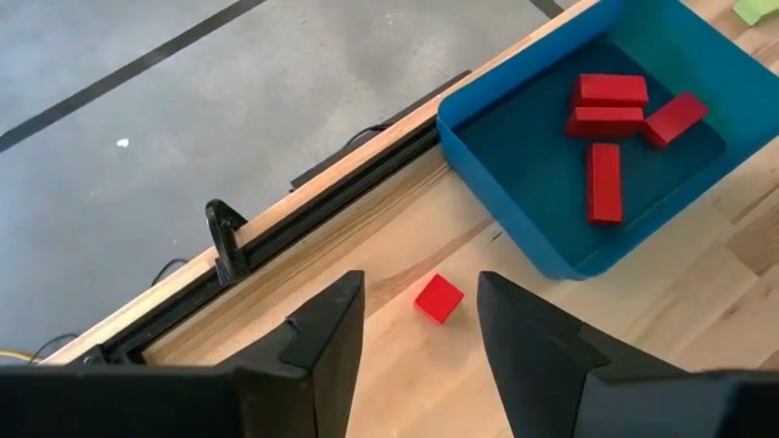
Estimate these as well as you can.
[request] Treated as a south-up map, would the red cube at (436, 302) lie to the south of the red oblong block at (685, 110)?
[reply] no
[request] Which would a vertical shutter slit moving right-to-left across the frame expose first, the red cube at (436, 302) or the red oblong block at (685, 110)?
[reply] the red oblong block
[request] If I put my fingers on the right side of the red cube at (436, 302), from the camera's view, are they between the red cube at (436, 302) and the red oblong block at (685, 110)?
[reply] yes
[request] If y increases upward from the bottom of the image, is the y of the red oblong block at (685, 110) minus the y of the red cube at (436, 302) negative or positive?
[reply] positive
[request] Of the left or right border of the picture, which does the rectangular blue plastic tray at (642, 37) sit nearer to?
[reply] right
